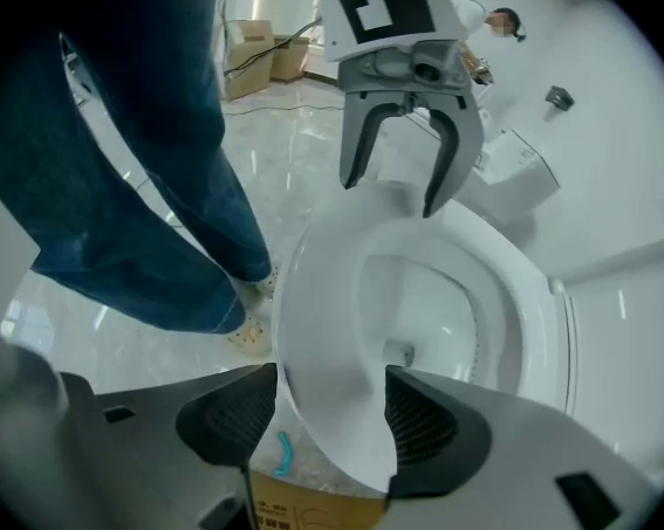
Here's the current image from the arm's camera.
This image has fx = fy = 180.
how far behind the surface at (257, 132), depth-wise, is the surface at (328, 112) (cm)? Round it.
36

Relative to the camera, is the surface at (415, 228) nearer than the surface at (265, 163)? Yes or no?
Yes

Range to the surface at (372, 133) (cm)? Round it.
13

Say whether the surface at (216, 248) sits closer to the lens than the surface at (353, 112) does. Yes or no?
No

How much is the distance from the surface at (328, 112) to the surface at (353, 112) (cm)? Round it.
161

How far is the surface at (257, 132) from the surface at (415, 228) (cm)? Round it.
114

